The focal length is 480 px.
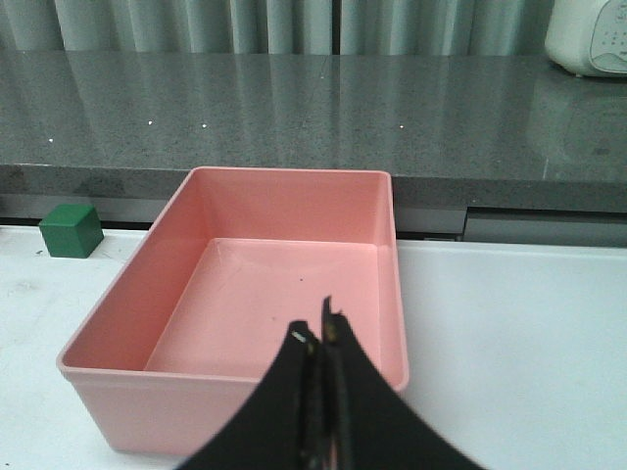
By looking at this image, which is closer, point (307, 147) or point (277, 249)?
point (277, 249)

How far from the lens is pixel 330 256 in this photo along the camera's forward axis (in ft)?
1.95

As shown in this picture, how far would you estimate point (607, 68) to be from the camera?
86.3 centimetres

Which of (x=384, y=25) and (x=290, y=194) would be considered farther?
(x=384, y=25)

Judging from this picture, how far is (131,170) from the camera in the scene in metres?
0.61

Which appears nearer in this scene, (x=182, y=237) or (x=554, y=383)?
(x=554, y=383)

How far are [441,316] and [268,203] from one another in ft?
0.79

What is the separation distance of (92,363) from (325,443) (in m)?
0.32

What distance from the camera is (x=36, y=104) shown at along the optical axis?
2.712 feet

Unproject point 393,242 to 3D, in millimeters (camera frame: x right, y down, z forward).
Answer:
(76, 17, 442)

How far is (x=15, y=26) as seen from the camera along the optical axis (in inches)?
45.97

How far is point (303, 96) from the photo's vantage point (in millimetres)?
853

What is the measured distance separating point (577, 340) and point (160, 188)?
50.1cm

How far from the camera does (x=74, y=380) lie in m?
0.33

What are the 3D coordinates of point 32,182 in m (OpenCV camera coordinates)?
(-0.361, -0.053, 0.634)

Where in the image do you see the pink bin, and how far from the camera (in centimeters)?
(294, 181), 57.6 centimeters

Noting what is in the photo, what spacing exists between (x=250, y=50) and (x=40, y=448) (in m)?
0.98

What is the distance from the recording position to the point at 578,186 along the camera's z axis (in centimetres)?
56.3
